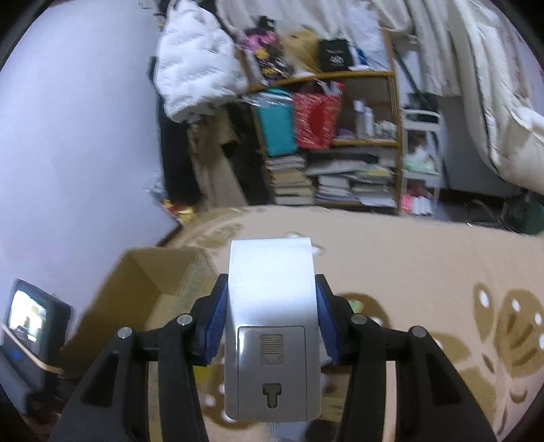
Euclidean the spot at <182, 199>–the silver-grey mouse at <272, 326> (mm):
1058
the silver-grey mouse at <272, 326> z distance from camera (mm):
101
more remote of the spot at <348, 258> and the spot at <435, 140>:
spot at <435, 140>
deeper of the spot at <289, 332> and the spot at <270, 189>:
spot at <270, 189>
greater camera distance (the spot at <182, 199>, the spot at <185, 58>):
spot at <182, 199>
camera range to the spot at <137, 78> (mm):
819
